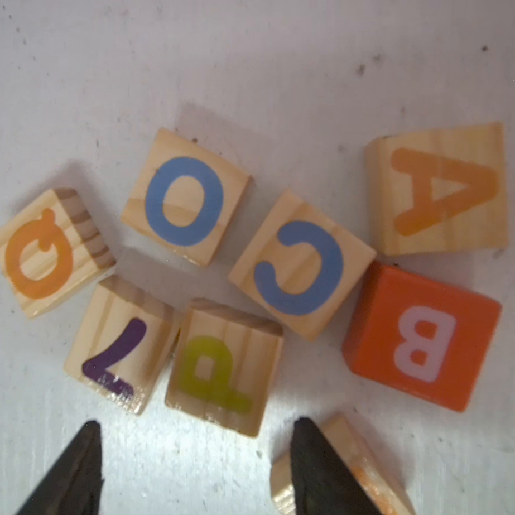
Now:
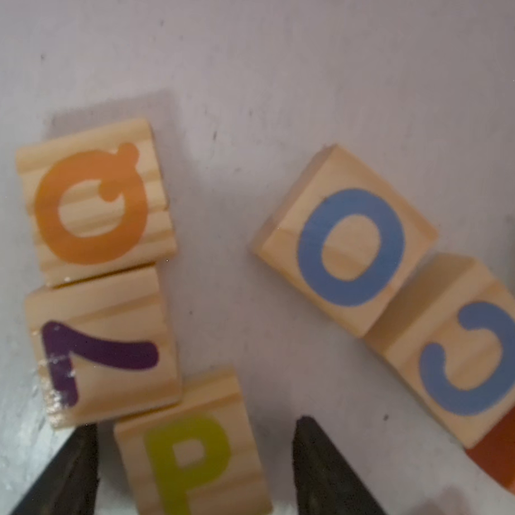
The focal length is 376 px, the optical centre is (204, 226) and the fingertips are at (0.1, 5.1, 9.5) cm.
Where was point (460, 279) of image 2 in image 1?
[275, 207]
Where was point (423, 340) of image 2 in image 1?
[253, 260]
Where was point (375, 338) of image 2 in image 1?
[223, 267]
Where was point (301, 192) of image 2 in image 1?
[144, 169]
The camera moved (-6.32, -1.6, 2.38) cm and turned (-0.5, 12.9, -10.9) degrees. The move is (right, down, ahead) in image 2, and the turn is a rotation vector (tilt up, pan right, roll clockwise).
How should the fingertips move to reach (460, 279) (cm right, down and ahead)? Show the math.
Same point in image 1: (275, 207)
Lens distortion: small
Without the rotation = (275, 207) rotated by (0.5, -12.9, 10.9) degrees = (193, 210)
Parallax in x = 193 - 460 = -267 px
Pixels from centre = 193 - 204 = -11 px
Depth = (focal length * move right - pixels from centre * move ahead) / parallax = (376 * (-6.32) - (-11) * 2.38) / (-267) = (-2376.32 - (-26.18)) / (-267) = -2350.14 / (-267) = 8.8 cm
Right of the camera = (x - centre x) * depth / focal length = (460 - 204) * 8.8 / 376 = 6.0 cm
Down from the camera = (y - centre y) * depth / focal length = (279 - 226) * 8.8 / 376 = 1.2 cm
From the fingertips = (right, down, depth) - fingertips = (6.0, 1.2, 8.8) - (0.1, 5.1, 9.5) = (5.9, -3.9, -0.7) cm
Between the fingers? no
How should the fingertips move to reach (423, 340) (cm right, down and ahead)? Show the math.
Same point in image 1: (253, 260)
Lens distortion: small
Without the rotation = (253, 260) rotated by (0.5, -12.9, 10.9) degrees = (161, 257)
Parallax in x = 161 - 423 = -262 px
Pixels from centre = 161 - 204 = -43 px
Depth = (focal length * move right - pixels from centre * move ahead) / parallax = (376 * (-6.32) - (-43) * 2.38) / (-262) = (-2376.32 - (-102.34)) / (-262) = -2273.98 / (-262) = 8.7 cm
Right of the camera = (x - centre x) * depth / focal length = (423 - 204) * 8.7 / 376 = 5.1 cm
Down from the camera = (y - centre y) * depth / focal length = (340 - 226) * 8.7 / 376 = 2.6 cm
From the fingertips = (right, down, depth) - fingertips = (5.1, 2.6, 8.7) - (0.1, 5.1, 9.5) = (5.0, -2.5, -0.8) cm
Between the fingers? no
